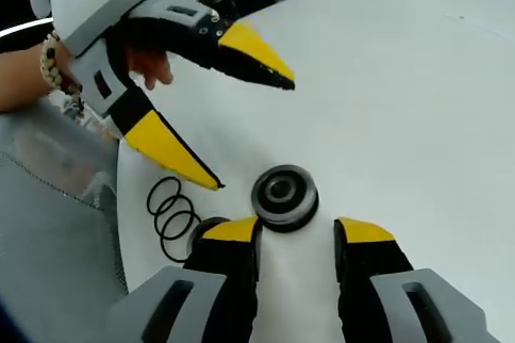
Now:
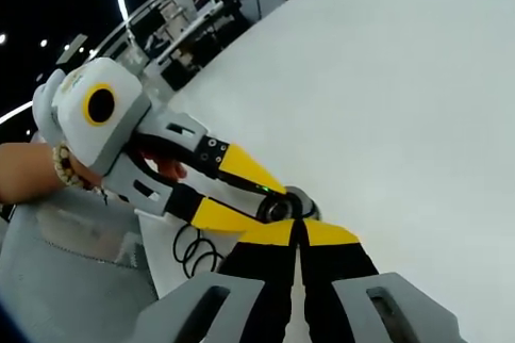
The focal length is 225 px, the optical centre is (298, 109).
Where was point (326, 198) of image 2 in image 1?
[324, 185]
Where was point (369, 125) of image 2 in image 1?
[381, 127]
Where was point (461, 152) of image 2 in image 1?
[461, 177]
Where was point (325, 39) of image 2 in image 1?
[351, 35]
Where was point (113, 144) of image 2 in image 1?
moved
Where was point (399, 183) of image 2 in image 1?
[399, 189]
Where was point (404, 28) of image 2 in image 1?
[432, 48]
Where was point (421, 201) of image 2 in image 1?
[416, 212]
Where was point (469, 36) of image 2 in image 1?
[490, 75]
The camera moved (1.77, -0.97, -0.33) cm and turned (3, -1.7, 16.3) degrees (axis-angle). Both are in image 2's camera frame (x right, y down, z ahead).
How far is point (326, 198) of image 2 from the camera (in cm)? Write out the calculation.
In image 1: (324, 185)
Lens distortion: too large to triangulate
Depth by eye ≈ 14.7 cm
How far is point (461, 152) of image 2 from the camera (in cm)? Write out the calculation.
In image 1: (461, 177)
Lens distortion: too large to triangulate
Depth by eye ≈ 11.8 cm
